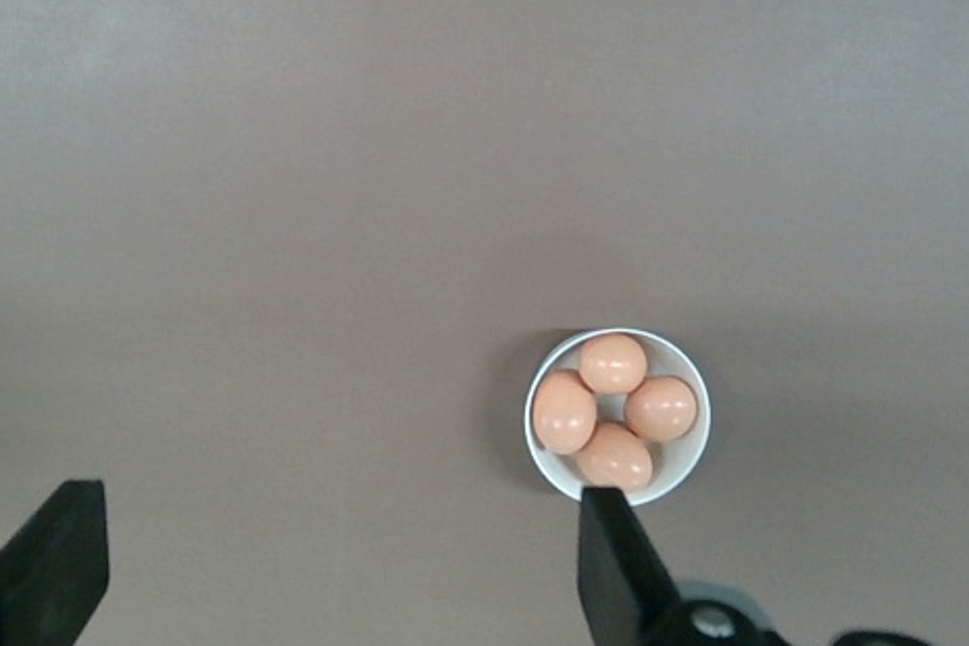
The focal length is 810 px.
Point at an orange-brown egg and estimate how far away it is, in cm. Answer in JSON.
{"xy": [613, 461], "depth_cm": 50.4}
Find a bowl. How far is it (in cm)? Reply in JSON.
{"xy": [674, 457], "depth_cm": 52.2}
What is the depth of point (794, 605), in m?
0.572
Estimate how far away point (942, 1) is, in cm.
53.4
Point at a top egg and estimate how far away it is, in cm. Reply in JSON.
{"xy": [613, 363], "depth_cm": 51.1}
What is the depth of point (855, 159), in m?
0.545
